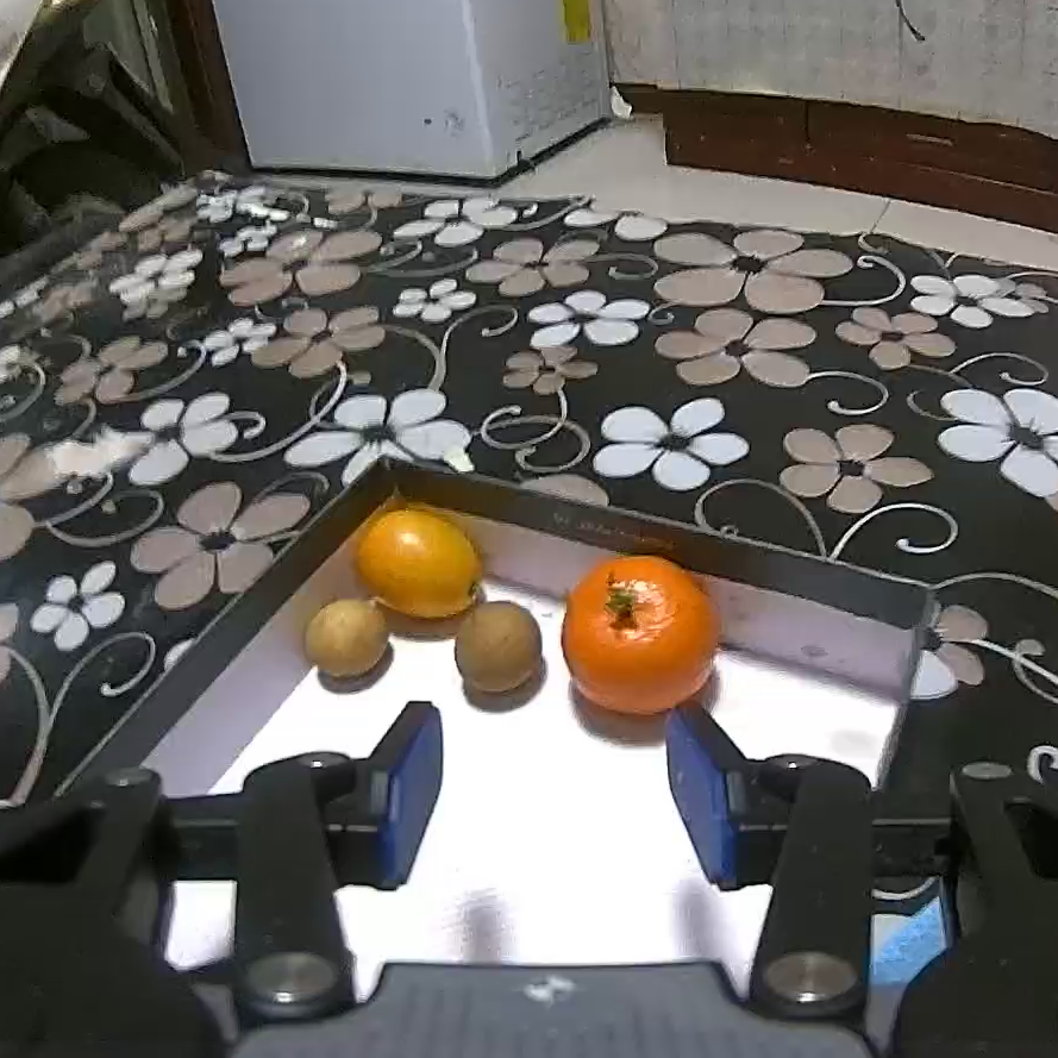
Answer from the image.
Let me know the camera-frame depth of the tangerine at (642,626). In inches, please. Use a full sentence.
From the viewpoint of this photo, the tangerine at (642,626) is 8.7 inches away.

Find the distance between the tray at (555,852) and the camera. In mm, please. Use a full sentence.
Along the camera's viewing axis, the tray at (555,852) is 212 millimetres out.

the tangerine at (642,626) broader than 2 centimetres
Yes.

